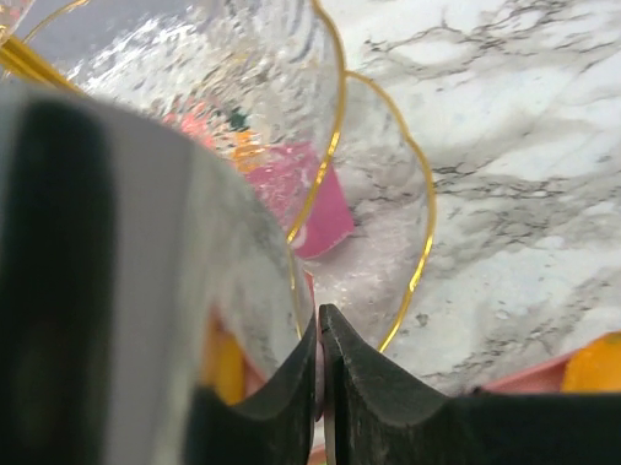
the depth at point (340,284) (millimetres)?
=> Looks like 291 millimetres.
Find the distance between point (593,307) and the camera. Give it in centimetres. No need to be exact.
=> I'd estimate 24 centimetres.
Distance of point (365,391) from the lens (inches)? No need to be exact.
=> About 3 inches from the camera.
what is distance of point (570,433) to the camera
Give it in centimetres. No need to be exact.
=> The camera is 3 centimetres from point (570,433).
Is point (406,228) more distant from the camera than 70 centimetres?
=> nope
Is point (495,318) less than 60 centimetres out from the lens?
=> yep
